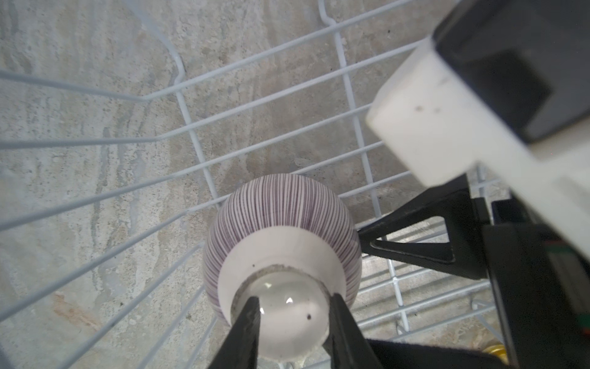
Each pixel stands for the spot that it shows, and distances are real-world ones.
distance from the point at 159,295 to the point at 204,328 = 50 millimeters
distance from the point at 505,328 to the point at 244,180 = 158 millimeters
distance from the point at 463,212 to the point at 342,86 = 113 millimeters
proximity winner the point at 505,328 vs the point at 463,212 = The point at 505,328
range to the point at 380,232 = 140 millimeters
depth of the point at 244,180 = 171 millimeters
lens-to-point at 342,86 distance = 161 millimeters
